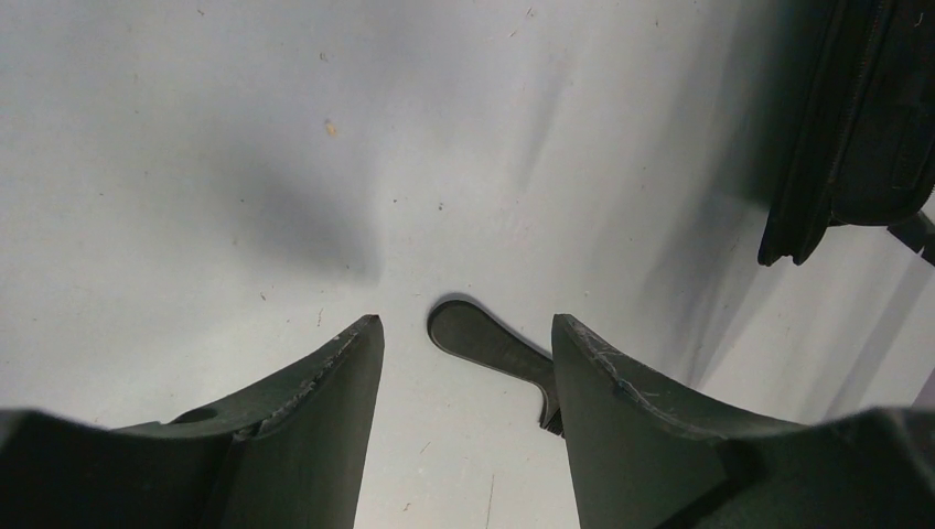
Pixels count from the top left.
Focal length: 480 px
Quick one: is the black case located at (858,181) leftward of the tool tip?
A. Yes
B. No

B. No

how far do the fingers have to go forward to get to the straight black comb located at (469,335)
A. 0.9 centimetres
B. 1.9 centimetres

B. 1.9 centimetres

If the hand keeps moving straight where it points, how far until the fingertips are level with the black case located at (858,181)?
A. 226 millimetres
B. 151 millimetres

B. 151 millimetres

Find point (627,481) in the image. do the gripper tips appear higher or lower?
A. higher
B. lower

A. higher

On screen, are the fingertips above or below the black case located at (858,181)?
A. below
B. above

A. below

